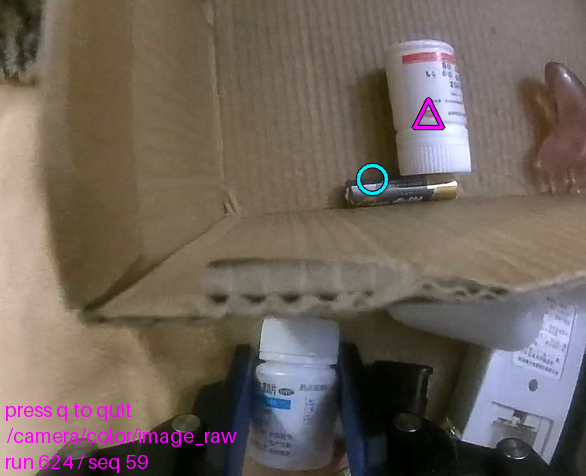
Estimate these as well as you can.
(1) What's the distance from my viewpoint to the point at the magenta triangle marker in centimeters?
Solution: Close to 10.8 centimeters.
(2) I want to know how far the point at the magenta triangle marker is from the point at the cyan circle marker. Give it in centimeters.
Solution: About 3.2 centimeters, straight-line.
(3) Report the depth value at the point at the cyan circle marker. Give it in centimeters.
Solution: Somewhere near 12.7 centimeters.
